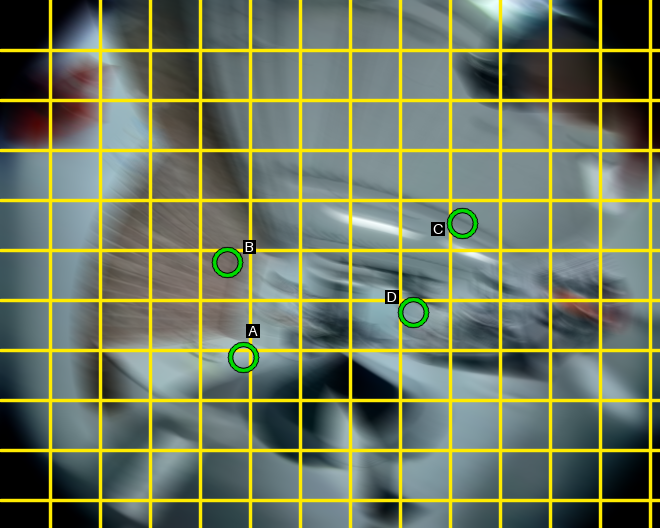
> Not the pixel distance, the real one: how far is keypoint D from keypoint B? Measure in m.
approx. 4.34 m
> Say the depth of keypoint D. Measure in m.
approx. 3.92 m
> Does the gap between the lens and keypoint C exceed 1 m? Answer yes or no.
yes
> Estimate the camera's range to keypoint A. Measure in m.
approx. 1.03 m
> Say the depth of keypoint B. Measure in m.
approx. 1.63 m
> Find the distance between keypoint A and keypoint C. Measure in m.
approx. 3.50 m
